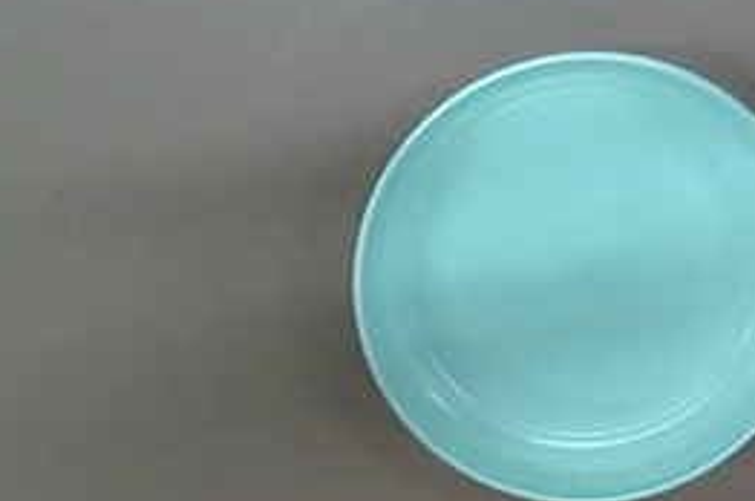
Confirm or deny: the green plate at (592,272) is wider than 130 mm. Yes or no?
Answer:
Yes
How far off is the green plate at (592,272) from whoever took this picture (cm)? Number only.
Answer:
49
